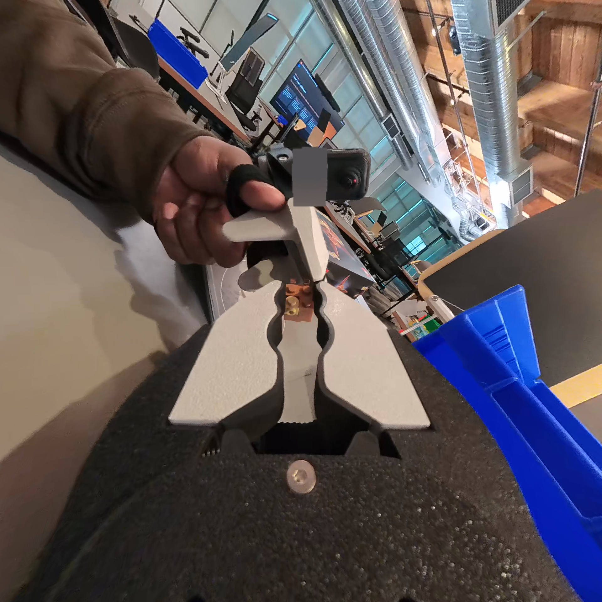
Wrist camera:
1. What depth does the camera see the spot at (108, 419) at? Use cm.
It's roughly 14.6 centimeters from the lens.
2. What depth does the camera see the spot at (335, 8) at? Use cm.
It's roughly 453.7 centimeters from the lens.
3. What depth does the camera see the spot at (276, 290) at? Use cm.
It's roughly 11.6 centimeters from the lens.
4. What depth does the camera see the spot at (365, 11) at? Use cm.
It's roughly 394.1 centimeters from the lens.
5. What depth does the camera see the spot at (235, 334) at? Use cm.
It's roughly 9.1 centimeters from the lens.
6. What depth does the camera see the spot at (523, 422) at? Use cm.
It's roughly 16.5 centimeters from the lens.
